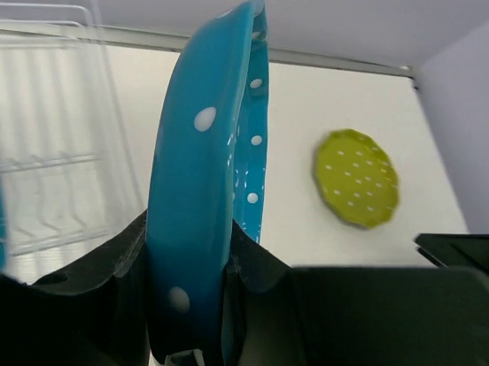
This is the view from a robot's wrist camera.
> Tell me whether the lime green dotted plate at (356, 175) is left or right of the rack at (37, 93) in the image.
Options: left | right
right
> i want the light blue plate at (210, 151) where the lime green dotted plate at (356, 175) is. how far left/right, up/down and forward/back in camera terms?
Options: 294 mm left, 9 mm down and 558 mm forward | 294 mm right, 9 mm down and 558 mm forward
294 mm right, 9 mm down and 558 mm forward
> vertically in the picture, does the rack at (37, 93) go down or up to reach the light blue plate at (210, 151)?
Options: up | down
down
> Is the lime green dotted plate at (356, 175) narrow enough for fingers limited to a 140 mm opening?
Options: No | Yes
No
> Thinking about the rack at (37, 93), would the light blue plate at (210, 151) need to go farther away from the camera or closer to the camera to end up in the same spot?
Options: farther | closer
farther
